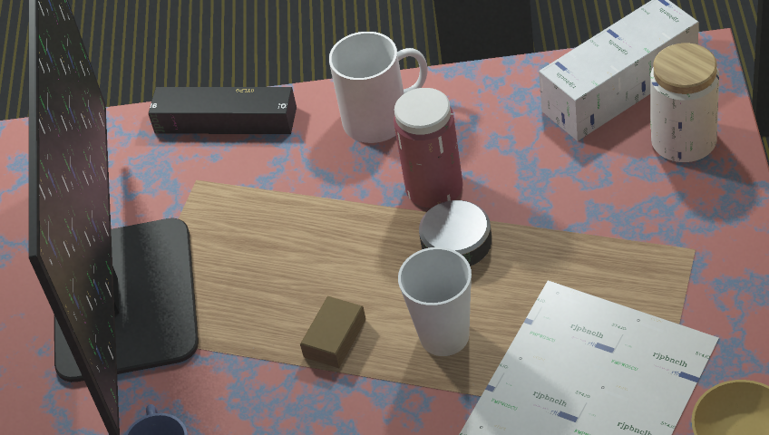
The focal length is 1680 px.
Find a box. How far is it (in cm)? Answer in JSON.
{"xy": [611, 67], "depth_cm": 207.3}
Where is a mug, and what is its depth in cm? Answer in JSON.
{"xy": [371, 93], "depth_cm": 207.6}
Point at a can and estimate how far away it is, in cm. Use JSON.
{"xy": [457, 229], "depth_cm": 198.6}
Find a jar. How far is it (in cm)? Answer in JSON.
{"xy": [428, 147], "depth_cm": 197.0}
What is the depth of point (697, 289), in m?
1.931
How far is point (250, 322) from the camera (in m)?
1.981
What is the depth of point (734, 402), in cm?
181.7
